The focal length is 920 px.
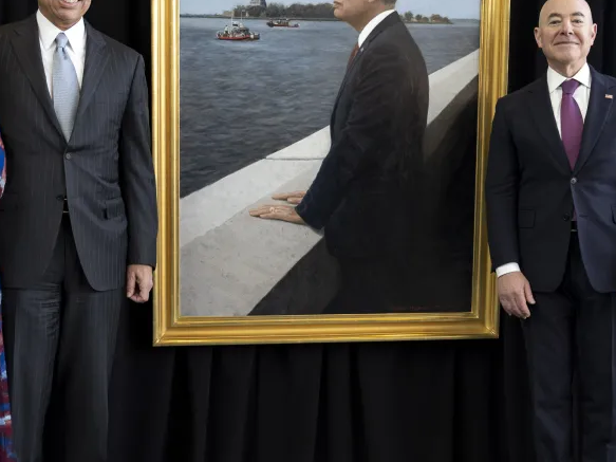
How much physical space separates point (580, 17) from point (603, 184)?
1.69 feet

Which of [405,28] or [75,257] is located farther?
[405,28]

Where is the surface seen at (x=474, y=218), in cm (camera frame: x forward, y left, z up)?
(315, -57, 4)

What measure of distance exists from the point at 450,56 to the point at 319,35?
453 millimetres

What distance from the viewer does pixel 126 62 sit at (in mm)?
2718

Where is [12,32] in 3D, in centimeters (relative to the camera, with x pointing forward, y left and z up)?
(264, 85, 57)

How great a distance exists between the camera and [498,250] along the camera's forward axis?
286 centimetres

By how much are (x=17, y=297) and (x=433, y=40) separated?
5.18ft

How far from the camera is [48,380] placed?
2.62m

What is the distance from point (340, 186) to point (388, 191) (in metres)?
0.16

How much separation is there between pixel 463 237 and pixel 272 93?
0.82 metres

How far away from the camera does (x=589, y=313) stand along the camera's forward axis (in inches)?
110

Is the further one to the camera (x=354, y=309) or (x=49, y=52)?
(x=354, y=309)

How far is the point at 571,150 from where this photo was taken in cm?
281

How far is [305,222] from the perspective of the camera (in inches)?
121

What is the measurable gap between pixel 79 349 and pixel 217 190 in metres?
0.69

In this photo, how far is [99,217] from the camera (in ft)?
8.62

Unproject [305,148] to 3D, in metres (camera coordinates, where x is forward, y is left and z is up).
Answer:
(3.06, 0.01, 0.27)

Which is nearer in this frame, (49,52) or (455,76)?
(49,52)

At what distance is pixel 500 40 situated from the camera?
3119mm

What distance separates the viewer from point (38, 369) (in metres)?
2.58
